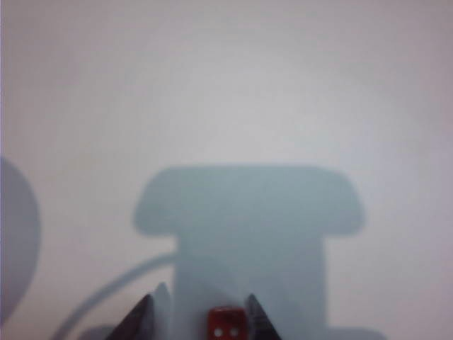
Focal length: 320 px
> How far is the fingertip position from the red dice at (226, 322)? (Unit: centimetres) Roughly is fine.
2 cm
